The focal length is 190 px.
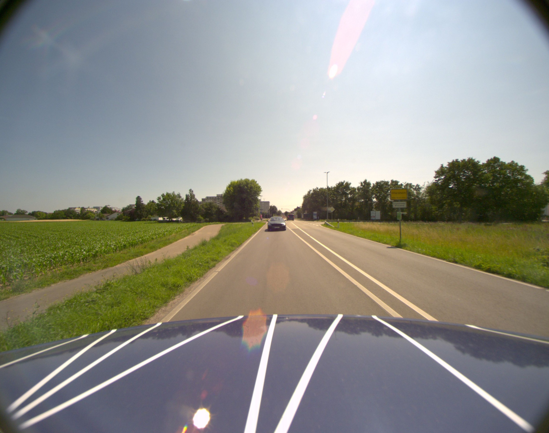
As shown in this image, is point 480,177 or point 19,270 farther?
point 480,177

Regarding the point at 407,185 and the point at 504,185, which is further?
the point at 407,185

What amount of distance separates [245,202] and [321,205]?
2363cm

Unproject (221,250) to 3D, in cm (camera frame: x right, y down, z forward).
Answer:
(-247, 144, 886)

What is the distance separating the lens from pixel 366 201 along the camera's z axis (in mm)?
57631

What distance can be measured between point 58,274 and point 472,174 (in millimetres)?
59209

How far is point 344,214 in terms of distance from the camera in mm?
57627

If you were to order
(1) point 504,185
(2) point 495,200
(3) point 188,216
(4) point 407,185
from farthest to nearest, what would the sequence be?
1. (3) point 188,216
2. (4) point 407,185
3. (2) point 495,200
4. (1) point 504,185

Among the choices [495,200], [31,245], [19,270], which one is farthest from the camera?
[495,200]

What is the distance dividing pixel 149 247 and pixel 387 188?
5901 centimetres

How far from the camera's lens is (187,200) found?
7561 centimetres

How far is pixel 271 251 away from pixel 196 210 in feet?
241

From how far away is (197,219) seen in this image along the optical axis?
75254mm

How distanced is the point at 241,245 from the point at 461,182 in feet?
163

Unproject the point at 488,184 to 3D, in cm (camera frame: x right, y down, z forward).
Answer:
(4868, -778, 4416)

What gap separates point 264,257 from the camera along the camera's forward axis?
7.91 meters

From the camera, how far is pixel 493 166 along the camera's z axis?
40.9 metres

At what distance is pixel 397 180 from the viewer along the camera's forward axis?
189ft

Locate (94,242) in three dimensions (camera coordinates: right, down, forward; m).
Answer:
(-17.55, 2.28, 18.67)

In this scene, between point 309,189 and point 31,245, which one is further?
point 309,189

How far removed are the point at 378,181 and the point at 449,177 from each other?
18.5 metres

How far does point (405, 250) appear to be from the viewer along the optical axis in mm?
9044

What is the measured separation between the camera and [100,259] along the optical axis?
9.78 metres
